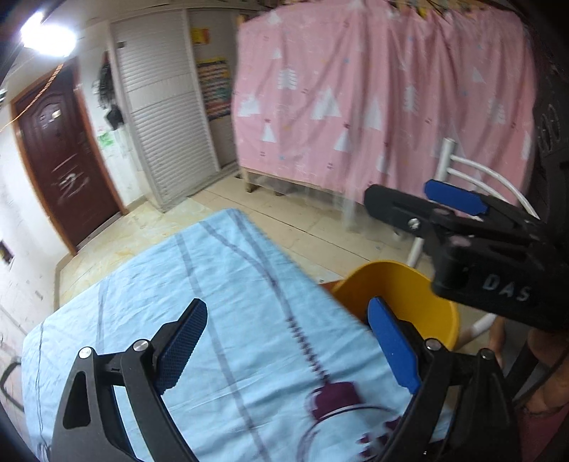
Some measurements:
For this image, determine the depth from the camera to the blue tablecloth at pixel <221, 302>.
22.9 centimeters
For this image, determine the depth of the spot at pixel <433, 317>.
32.9 centimeters
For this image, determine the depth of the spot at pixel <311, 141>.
126.0 centimeters
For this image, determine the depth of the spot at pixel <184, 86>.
146.3 centimeters
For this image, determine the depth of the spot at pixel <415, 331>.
7.7 centimeters
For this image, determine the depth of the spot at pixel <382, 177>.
106.1 centimeters
